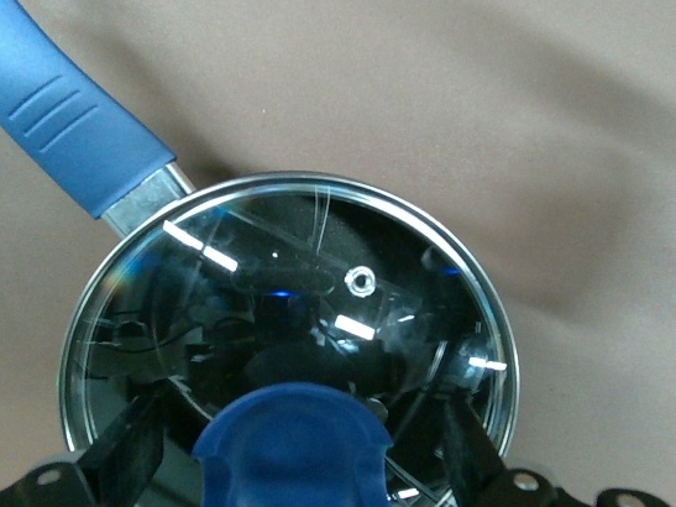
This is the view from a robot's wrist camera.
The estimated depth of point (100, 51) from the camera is 22.8 centimeters.
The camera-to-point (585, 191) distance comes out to 26.2 centimeters.
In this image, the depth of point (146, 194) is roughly 17.0 centimeters.
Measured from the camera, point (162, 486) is 19.0 centimeters away.
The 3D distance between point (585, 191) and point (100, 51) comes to 26.1 centimeters.
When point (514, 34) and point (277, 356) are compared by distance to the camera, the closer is point (277, 356).
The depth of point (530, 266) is 26.7 centimeters.
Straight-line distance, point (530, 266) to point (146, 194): 20.3 centimeters.
